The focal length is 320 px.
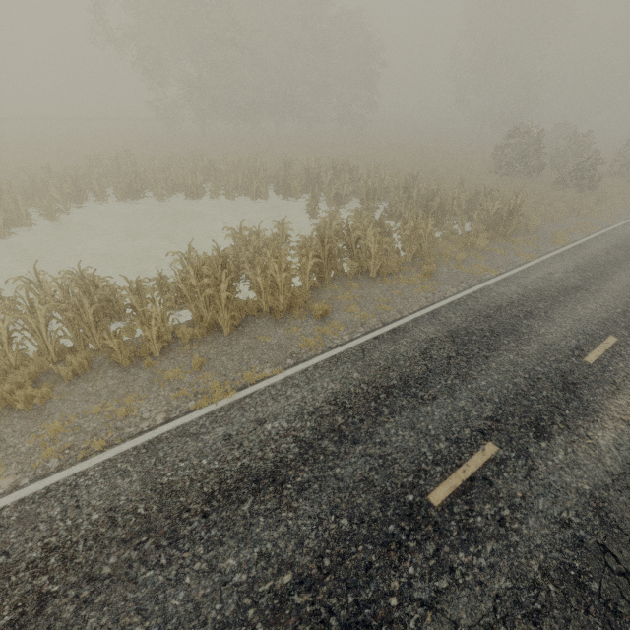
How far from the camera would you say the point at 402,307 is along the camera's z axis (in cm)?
972

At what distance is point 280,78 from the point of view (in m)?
32.7

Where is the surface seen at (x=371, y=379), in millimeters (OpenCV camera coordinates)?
(1256, 1431, 6992)

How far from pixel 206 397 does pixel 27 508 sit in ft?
9.77

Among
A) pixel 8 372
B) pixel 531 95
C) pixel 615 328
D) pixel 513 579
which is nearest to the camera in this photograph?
pixel 513 579

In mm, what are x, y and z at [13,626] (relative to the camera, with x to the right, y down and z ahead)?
(-3487, 3601, 3641)

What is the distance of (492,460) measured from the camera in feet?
18.1

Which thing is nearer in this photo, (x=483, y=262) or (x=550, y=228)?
(x=483, y=262)

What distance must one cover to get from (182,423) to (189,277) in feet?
12.6

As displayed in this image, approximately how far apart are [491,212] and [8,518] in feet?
62.0

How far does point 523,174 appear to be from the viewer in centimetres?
2416

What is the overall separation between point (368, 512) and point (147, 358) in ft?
18.4

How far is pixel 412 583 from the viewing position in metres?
4.10

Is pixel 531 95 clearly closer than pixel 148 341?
No

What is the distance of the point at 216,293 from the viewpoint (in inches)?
295

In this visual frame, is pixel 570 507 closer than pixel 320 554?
No

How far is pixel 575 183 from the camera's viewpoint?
23359 millimetres

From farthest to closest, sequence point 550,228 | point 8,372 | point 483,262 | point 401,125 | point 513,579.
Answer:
point 401,125 → point 550,228 → point 483,262 → point 8,372 → point 513,579

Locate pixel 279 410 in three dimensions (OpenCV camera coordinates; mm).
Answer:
(-711, 1900, 6234)
